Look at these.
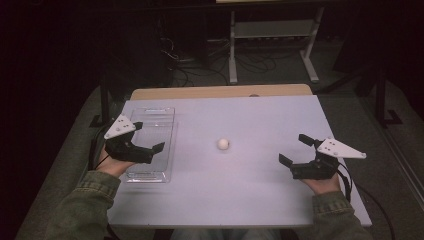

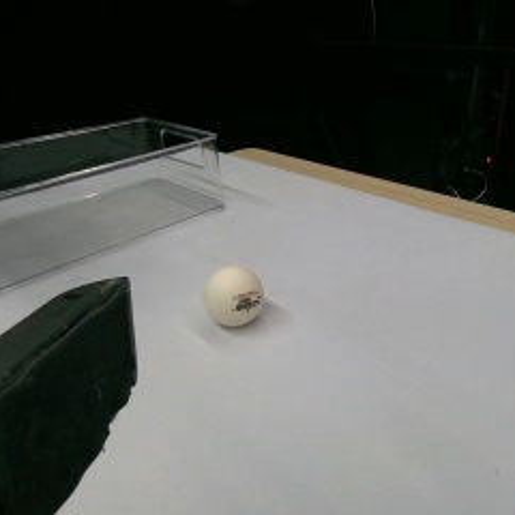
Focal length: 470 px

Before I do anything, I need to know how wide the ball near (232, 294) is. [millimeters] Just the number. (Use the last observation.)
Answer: 36
